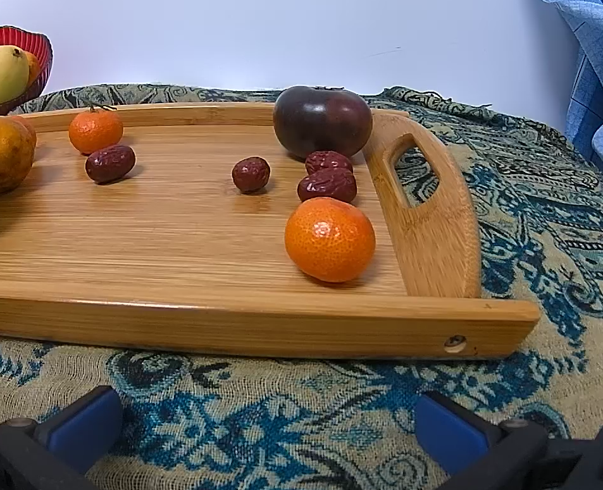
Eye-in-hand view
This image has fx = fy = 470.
> Please tell me the depth of the spot at pixel (88, 152) as seen from the camera.
about 31.2 centimeters
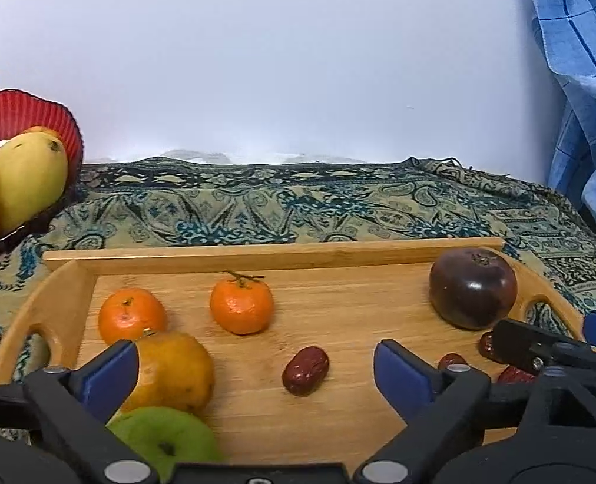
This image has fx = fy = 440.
> Please tell me the depth of the spot at pixel (242, 334) as seen from the camera.
about 27.8 centimeters
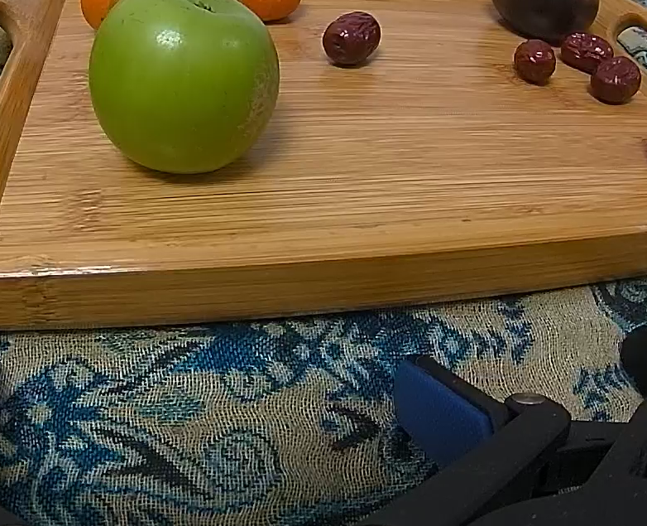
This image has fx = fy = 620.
> Please tell me the depth of the spot at pixel (595, 214) as seen from the camera.
about 17.7 centimeters
